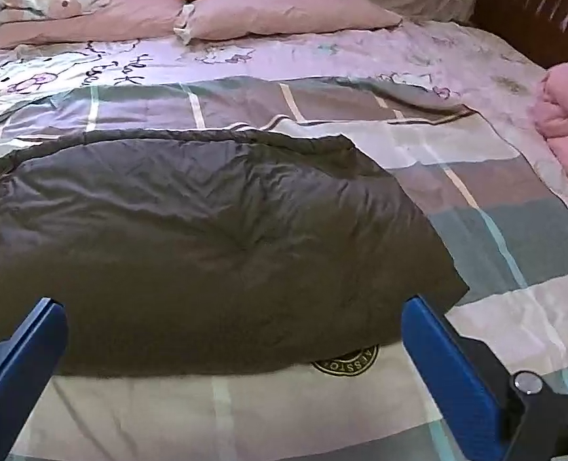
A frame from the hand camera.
Q1. What's the camera depth reading for the plaid quilt cover at 492,230? Not visible? Then just say "can't see it".
A1. 55 cm.

